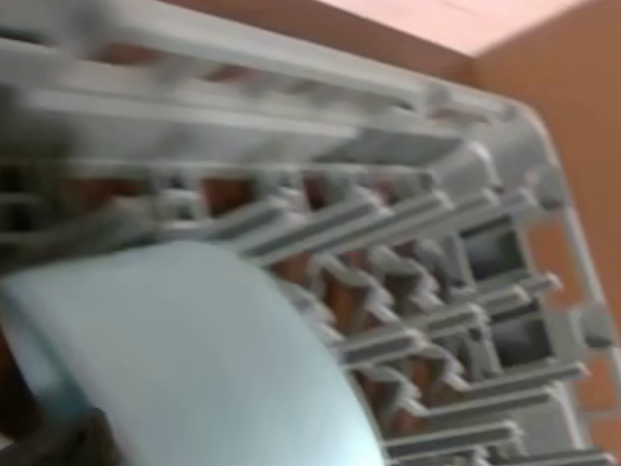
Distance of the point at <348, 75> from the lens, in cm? 26.3 cm
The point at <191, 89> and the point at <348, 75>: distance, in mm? 61 mm
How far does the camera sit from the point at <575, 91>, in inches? 22.3 in
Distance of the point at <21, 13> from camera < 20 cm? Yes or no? yes
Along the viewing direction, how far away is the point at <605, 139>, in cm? 55.3 cm
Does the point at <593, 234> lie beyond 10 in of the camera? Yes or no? yes
